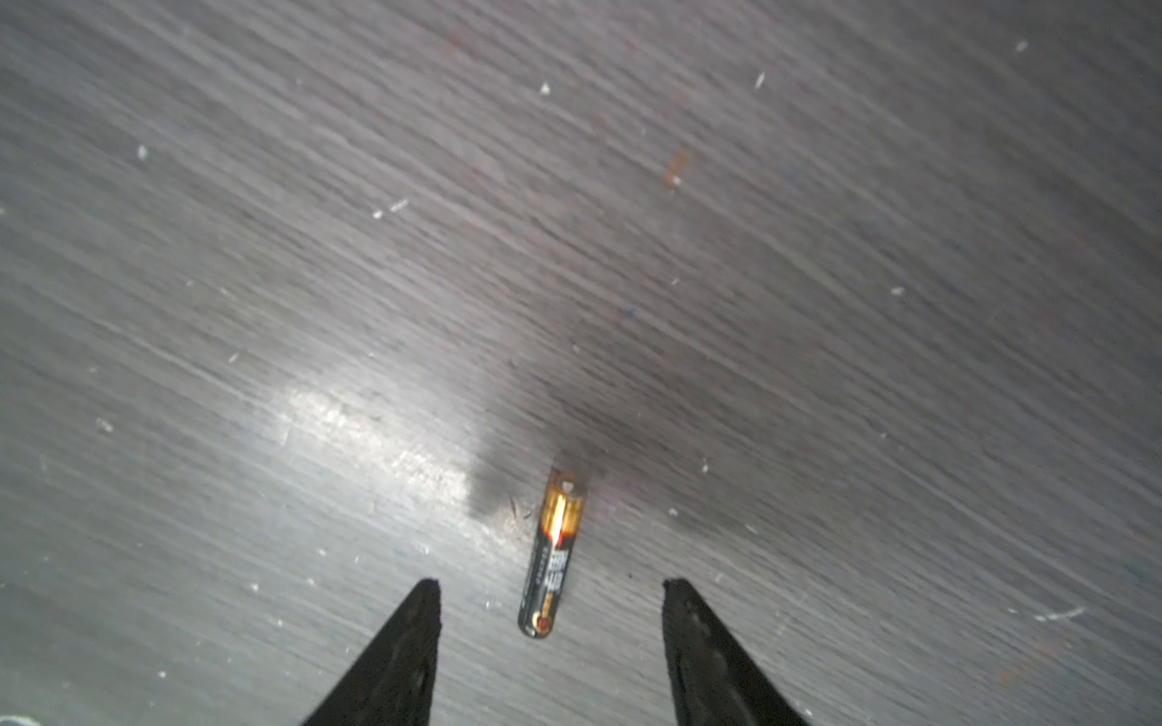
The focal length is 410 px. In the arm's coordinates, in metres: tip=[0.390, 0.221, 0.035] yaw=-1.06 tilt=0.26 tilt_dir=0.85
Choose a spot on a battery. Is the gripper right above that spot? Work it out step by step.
Battery: at (552, 552)
Where the gripper would land: (552, 566)
Gap right in the picture ≈ 0.000 m
Gap up in the picture ≈ 0.004 m
Picture right, in the arm's axes = (cos(yaw), sin(yaw)) = (cos(-1.06), sin(-1.06)) = (0.489, -0.872)
Picture up, in the arm's axes = (-sin(yaw), cos(yaw)) = (0.872, 0.489)
Move = gap right × picture right + gap up × picture up = 0.000 × (0.489, -0.872) + 0.004 × (0.872, 0.489) = (0.003, 0.002) m
Target = tip + move = (0.390, 0.221) + (0.003, 0.002) = (0.393, 0.223) m
Distance to move = √(0.003² + 0.002²) = 0.004 m
Lined up (within 0.02 m)? 0.004 < 0.02, so yes
